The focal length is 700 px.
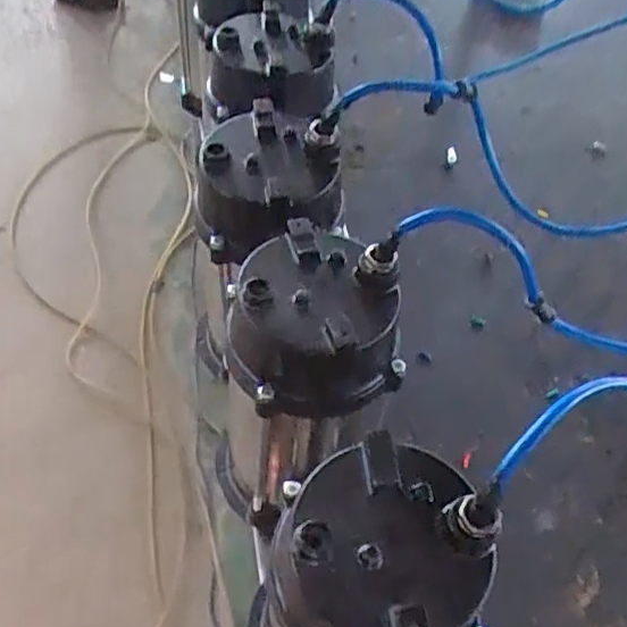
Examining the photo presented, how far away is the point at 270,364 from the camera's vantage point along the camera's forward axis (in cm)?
45.8

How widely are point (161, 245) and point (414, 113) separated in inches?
41.35

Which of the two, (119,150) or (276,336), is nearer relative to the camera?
(276,336)

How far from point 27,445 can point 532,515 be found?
1.347 metres

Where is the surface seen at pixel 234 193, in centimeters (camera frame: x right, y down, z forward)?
(-5.9, -9.0, 52.8)

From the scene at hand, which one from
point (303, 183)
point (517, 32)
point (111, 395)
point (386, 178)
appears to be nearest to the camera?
point (303, 183)

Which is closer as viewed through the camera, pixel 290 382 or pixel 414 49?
pixel 290 382

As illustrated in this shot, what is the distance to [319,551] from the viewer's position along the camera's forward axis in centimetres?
36.7

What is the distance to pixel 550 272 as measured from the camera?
816 millimetres

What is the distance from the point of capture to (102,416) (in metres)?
1.573

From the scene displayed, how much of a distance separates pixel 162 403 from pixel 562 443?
1.022m

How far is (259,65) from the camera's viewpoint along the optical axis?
1.994 feet

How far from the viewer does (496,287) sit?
0.765m

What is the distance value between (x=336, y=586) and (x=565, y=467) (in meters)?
0.373

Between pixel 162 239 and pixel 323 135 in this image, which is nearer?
pixel 323 135

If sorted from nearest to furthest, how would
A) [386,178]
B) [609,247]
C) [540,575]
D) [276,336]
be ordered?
[276,336] → [540,575] → [609,247] → [386,178]

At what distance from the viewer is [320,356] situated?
1.473ft

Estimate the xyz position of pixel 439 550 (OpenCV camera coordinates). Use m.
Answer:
(0.065, 0.122, 0.361)

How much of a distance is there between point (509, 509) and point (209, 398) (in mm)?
910

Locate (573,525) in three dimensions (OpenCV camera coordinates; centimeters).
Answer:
(23.7, 19.3, 63.7)

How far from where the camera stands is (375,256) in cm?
46.6

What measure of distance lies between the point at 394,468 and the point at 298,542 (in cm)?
6.6

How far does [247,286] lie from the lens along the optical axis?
0.459 metres
